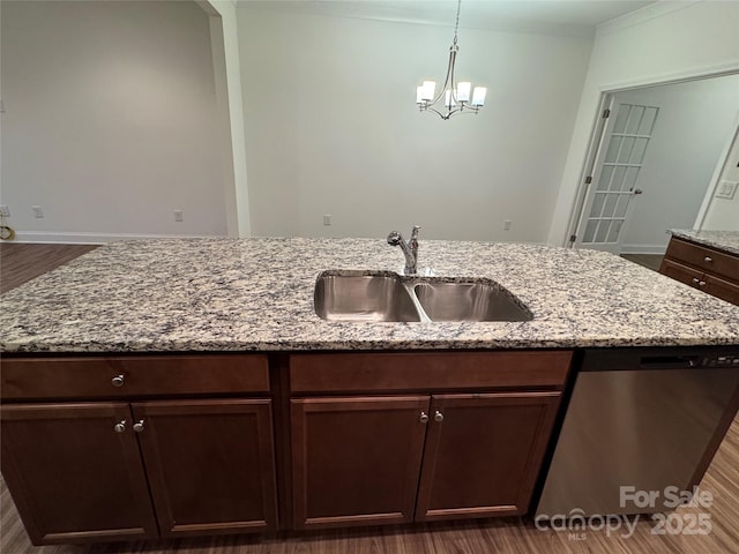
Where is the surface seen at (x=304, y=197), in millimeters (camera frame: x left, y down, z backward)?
(782, -948, -4188)

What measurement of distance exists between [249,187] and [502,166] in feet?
10.1

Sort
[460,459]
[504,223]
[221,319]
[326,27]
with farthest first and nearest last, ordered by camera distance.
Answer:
[504,223] → [326,27] → [460,459] → [221,319]

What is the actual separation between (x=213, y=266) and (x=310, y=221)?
2.95m

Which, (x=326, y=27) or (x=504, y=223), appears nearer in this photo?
(x=326, y=27)

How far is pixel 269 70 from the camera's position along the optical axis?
12.0 ft

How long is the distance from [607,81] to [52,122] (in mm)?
6167

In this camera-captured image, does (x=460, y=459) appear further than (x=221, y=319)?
Yes

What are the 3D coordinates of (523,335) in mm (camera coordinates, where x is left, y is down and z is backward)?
(-452, 171, -1024)

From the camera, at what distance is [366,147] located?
407 centimetres

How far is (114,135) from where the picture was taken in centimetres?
408

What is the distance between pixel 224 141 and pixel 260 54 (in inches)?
39.7

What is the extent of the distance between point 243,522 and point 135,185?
14.4 ft

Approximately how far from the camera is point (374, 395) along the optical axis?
1063mm

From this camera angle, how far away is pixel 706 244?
2252mm

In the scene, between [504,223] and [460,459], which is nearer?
[460,459]

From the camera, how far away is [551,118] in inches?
164

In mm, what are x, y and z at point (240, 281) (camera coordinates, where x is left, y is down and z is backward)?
(471, 15, -1277)

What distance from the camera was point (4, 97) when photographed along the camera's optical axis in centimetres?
385

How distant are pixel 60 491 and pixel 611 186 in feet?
17.2

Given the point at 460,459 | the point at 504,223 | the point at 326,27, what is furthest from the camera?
the point at 504,223

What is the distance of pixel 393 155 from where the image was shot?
4137mm

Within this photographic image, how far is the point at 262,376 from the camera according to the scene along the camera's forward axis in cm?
100
